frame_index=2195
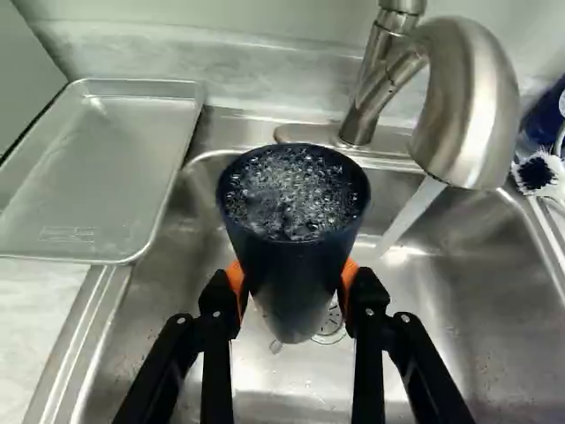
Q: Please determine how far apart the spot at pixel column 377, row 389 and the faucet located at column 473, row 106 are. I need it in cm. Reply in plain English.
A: A straight line from the spot at pixel column 377, row 389 to the faucet located at column 473, row 106 would be 13.7 centimetres long.
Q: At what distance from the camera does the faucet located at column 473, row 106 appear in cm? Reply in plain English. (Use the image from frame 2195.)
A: As far as I can tell, the faucet located at column 473, row 106 is 10.0 centimetres from the camera.
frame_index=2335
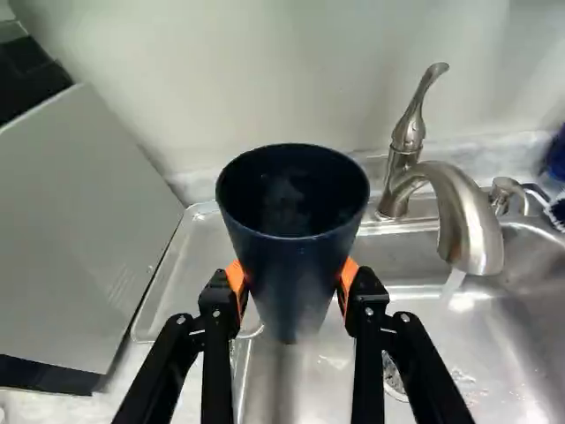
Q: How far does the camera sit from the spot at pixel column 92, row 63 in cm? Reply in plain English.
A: The z-distance from the camera to the spot at pixel column 92, row 63 is 35.3 centimetres.
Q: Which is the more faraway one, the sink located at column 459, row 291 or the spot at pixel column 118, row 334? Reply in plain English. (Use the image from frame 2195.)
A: Seen from the camera, of the sink located at column 459, row 291 and the spot at pixel column 118, row 334 the further one is the sink located at column 459, row 291.
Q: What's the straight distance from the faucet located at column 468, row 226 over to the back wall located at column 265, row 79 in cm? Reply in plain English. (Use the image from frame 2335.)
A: The vector from the faucet located at column 468, row 226 to the back wall located at column 265, row 79 has a length of 37.4 centimetres.
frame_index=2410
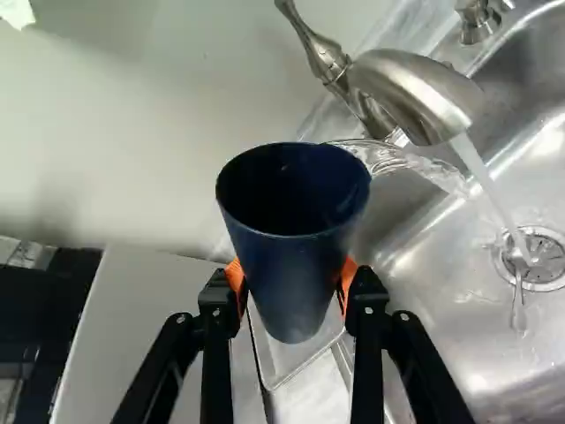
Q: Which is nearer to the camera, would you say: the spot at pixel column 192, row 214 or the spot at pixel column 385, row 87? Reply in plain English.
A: Measured from the camera, the closer of the spot at pixel column 192, row 214 and the spot at pixel column 385, row 87 is the spot at pixel column 385, row 87.
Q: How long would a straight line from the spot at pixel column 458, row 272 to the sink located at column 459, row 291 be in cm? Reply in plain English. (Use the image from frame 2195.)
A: From the spot at pixel column 458, row 272 to the sink located at column 459, row 291 it is 3.8 centimetres.
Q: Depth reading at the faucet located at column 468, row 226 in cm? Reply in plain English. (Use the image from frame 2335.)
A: The faucet located at column 468, row 226 has a depth from the camera of 18.6 centimetres.
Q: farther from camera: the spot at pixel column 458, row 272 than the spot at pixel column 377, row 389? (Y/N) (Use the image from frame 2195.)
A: Y
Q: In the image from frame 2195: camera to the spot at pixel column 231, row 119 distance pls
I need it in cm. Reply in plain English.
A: From where the picture was taken, the spot at pixel column 231, row 119 is about 37.1 centimetres away.
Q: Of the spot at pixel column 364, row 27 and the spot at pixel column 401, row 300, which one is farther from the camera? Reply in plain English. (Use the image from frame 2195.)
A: Of the two, the spot at pixel column 401, row 300 and the spot at pixel column 364, row 27, the farther is the spot at pixel column 401, row 300.
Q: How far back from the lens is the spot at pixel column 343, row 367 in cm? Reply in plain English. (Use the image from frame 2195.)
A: In camera coordinates, the spot at pixel column 343, row 367 has a depth of 39.5 centimetres.
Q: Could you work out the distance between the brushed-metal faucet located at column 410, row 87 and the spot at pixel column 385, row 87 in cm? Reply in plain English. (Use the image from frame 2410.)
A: The real-world distance between the brushed-metal faucet located at column 410, row 87 and the spot at pixel column 385, row 87 is approximately 2.0 centimetres.
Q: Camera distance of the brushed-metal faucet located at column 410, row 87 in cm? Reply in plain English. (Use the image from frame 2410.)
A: The picture puts the brushed-metal faucet located at column 410, row 87 at a depth of 15.0 centimetres.
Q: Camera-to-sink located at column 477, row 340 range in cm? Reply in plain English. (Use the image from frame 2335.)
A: As far as I can tell, the sink located at column 477, row 340 is 45.4 centimetres from the camera.
